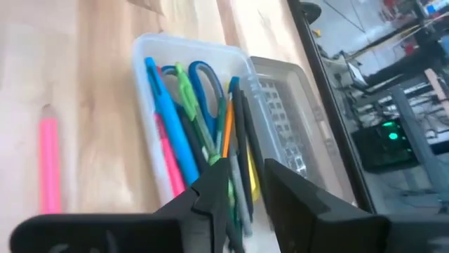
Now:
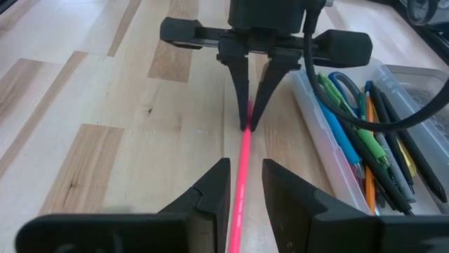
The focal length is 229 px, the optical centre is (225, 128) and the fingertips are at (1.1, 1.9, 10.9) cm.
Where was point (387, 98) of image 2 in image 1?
[249, 105]
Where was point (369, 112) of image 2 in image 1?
[227, 126]
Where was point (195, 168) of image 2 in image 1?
out of view
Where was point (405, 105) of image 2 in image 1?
[265, 122]
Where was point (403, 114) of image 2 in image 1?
[261, 134]
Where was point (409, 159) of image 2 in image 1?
[255, 179]
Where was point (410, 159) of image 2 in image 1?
[256, 180]
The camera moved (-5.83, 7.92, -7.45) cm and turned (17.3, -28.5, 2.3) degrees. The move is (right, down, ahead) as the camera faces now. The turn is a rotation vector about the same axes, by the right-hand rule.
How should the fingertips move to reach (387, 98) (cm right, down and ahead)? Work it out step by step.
Match in image 1: (249, 105)
Lens distortion: small
With the camera's turn undone = (249, 105) rotated by (-17.3, 28.5, -2.3) degrees = (385, 175)
Shift in y = 175 - 98 = 77 px
Pixels from centre = 175 - 128 = 47 px
Depth = (focal length · move down - pixels from centre · move ahead) / shift = (229 · 7.92 - 47 · (-7.45)) / 77 = (1813.68 - (-350.15)) / 77 = 2163.83 / 77 = 28.1 cm
Right of the camera ≈ 20.2 cm
Down from the camera ≈ -3.8 cm
Offset = (right, down, depth) - fingertips = (20.2, -3.8, 28.1) - (1.1, 1.9, 10.9) = (19.1, -5.7, 17.2) cm
Between the fingers? no
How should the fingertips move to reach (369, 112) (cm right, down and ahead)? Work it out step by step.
Match in image 1: (227, 126)
Lens distortion: small
With the camera's turn undone = (227, 126) rotated by (-17.3, 28.5, -2.3) degrees = (358, 201)
Shift in y = 201 - 112 = 89 px
Pixels from centre = 201 - 128 = 73 px
Depth = (focal length · move down - pixels from centre · move ahead) / shift = (229 · 7.92 - 73 · (-7.45)) / 89 = (1813.68 - (-543.85)) / 89 = 2357.53 / 89 = 26.5 cm
Right of the camera ≈ 16.9 cm
Down from the camera ≈ -1.8 cm
Offset = (right, down, depth) - fingertips = (16.9, -1.8, 26.5) - (1.1, 1.9, 10.9) = (15.8, -3.7, 15.6) cm
Between the fingers? no
